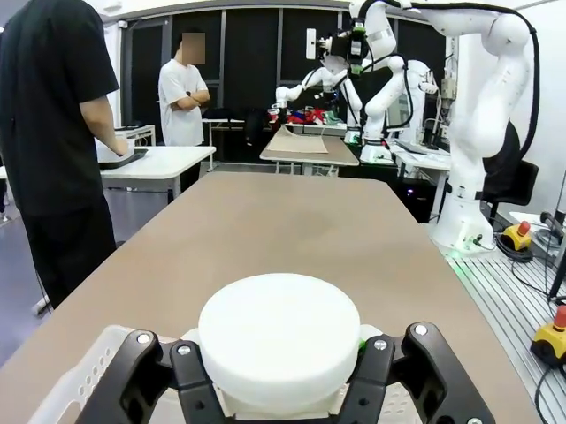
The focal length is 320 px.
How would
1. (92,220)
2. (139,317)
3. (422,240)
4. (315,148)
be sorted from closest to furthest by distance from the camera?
(139,317)
(422,240)
(92,220)
(315,148)

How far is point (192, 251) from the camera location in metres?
0.533

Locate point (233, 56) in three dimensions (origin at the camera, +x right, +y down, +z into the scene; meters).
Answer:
(-0.763, -2.564, 4.611)

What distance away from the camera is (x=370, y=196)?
0.863m

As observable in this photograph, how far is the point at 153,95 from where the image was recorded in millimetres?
4758

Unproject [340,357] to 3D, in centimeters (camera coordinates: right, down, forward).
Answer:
(1.6, 3.9, 8.3)

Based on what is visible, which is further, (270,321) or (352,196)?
(352,196)

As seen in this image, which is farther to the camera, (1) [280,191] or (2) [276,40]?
(2) [276,40]

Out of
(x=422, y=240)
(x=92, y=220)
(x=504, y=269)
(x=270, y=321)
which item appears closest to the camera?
(x=270, y=321)

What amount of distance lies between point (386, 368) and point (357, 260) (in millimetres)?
452

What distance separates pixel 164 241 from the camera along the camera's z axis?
562mm

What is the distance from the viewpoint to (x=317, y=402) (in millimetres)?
82

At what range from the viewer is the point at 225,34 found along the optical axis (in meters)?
4.473

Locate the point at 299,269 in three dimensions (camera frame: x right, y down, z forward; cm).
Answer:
(2.7, 8.0, 49.3)

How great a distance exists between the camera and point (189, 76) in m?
2.269

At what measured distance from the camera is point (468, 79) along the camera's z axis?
3.737 metres

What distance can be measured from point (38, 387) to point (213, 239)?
398 millimetres

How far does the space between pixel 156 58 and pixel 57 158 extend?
15.556ft

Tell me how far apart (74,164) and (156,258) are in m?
0.504

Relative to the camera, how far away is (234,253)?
1.753 feet

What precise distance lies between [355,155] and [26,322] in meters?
2.414

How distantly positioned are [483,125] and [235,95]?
4676 mm

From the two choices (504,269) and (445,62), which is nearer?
(504,269)
